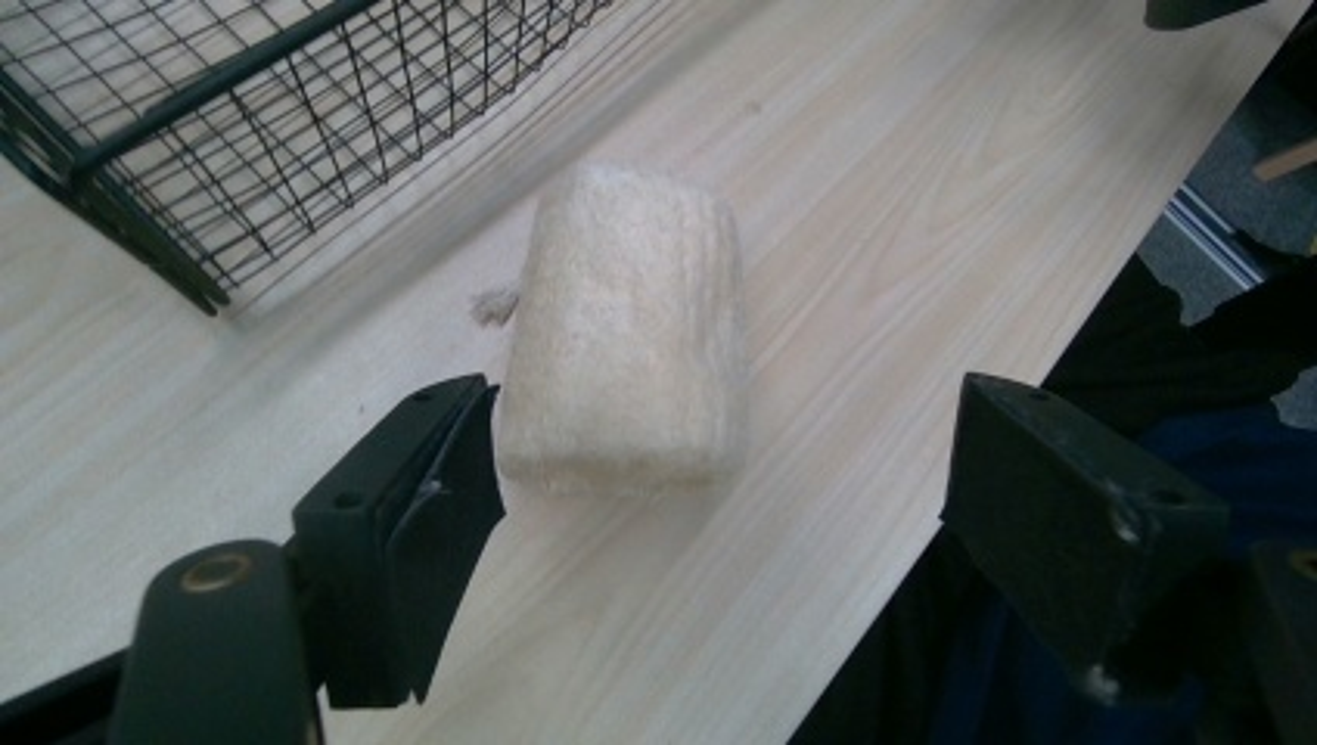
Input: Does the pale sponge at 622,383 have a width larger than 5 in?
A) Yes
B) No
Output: B
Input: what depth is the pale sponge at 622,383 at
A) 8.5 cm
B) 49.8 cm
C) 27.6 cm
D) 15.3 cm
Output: D
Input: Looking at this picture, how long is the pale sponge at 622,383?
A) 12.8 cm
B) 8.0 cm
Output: B
